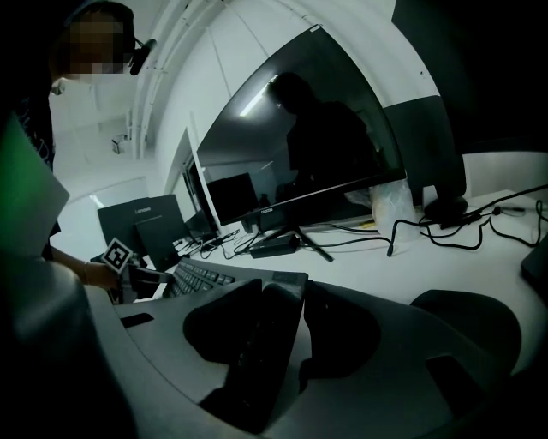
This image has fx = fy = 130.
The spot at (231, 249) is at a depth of 0.522 m.
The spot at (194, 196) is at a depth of 1.572 m.
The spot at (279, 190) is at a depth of 0.302 m.
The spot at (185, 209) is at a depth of 1.864 m.
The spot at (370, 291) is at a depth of 0.126 m.
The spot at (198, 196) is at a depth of 1.541 m.
